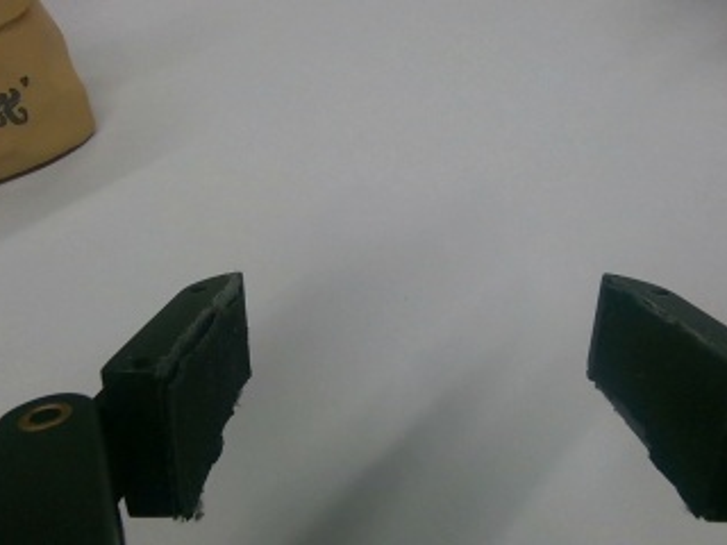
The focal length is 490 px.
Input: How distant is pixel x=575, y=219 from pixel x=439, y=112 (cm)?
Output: 8.7 cm or so.
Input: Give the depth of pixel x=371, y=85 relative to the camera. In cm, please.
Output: Around 25.7 cm.
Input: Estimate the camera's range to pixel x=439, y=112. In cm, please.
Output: About 24.8 cm from the camera.
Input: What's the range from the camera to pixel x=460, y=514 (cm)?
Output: Roughly 14.8 cm.
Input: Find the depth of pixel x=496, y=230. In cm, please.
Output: Roughly 20.8 cm.
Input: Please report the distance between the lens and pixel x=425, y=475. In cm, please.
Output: Somewhere near 15.4 cm.
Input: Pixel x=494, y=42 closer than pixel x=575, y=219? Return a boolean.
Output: False
